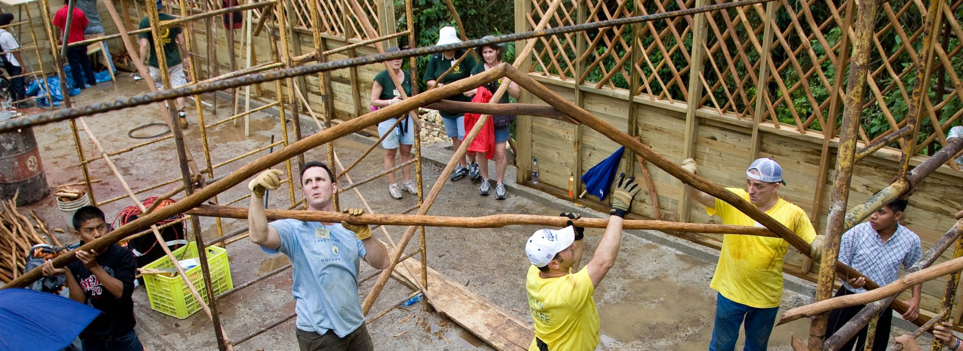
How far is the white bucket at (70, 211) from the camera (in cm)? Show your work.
Opposite edges: (88, 194), (69, 229)
Physical size: about 35.3 cm
Apparent size = sqrt((88 - 69)^2 + (229 - 194)^2) = 40 px
Focal length: about 700 px
Distance from the camera = focal length * physical size / apparent size = 700 * 35.3 / 40 = 617.7 cm
